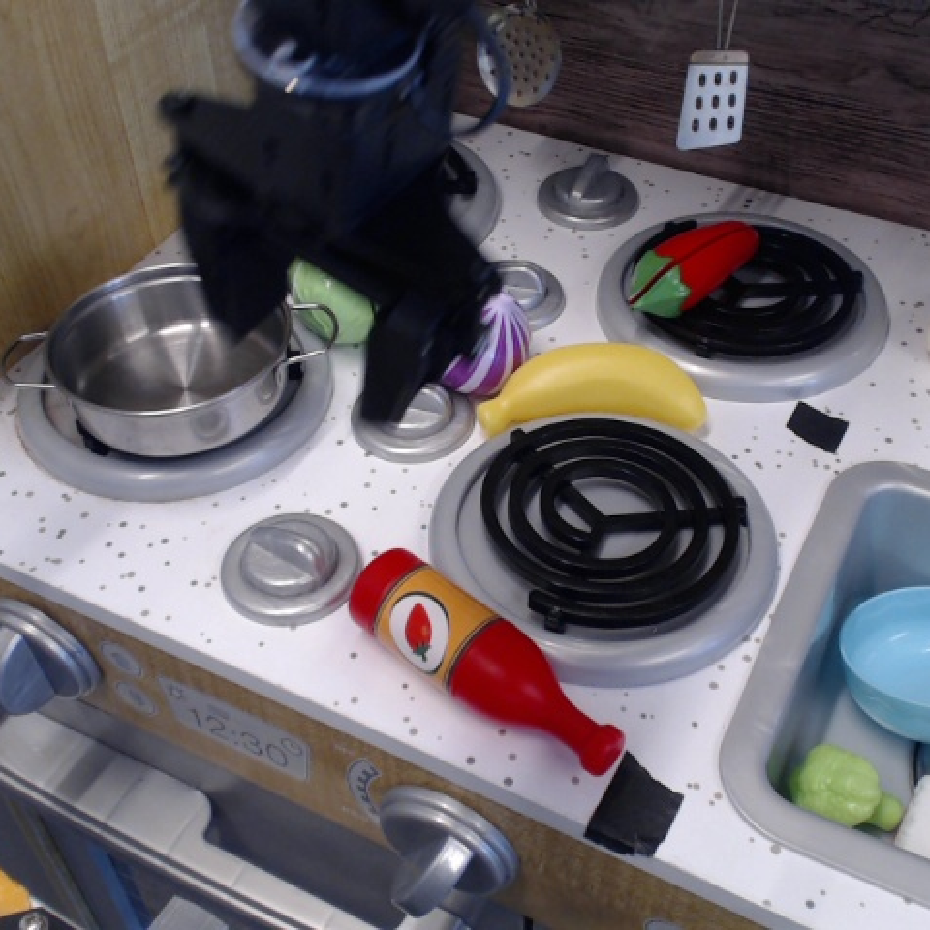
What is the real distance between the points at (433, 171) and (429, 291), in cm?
3.4
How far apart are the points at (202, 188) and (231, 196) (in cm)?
0.8
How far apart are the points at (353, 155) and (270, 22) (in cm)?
3.3
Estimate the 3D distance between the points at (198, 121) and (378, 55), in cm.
7.0
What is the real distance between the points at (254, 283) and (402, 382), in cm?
6.7
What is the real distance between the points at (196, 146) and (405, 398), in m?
0.087
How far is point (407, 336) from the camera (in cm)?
29.6
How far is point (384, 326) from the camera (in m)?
0.299
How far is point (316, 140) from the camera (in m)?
0.272
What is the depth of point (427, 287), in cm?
29.7
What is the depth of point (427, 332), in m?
0.297
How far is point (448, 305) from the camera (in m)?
0.300
